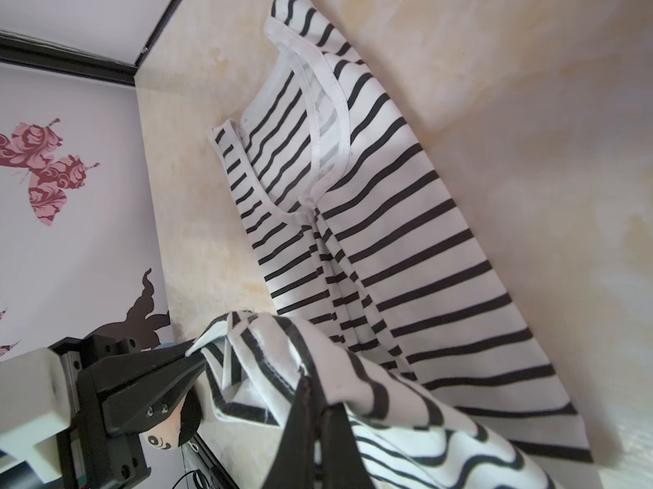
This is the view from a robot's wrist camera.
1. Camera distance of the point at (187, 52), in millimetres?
About 362 millimetres.
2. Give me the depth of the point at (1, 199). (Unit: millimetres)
About 456 millimetres.
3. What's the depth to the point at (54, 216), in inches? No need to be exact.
About 20 inches.
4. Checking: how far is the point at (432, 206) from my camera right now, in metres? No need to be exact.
About 0.17 metres.
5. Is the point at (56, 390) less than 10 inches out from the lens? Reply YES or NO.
YES.
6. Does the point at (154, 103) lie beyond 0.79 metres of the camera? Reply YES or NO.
NO.
